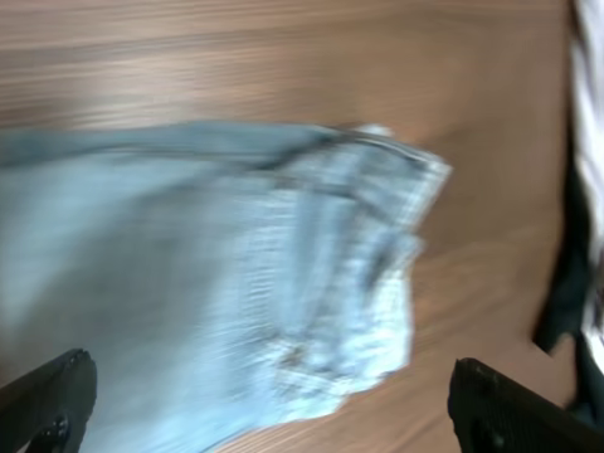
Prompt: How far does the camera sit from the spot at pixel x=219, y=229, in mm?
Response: 280 mm

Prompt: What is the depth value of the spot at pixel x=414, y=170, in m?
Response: 0.356 m

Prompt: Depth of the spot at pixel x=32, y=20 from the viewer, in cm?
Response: 21.0 cm

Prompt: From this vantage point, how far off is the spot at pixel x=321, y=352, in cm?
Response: 32.0 cm

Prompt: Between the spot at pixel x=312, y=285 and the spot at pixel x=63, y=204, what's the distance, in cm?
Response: 18.1 cm

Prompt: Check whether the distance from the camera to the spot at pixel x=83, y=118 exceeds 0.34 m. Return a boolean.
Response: False

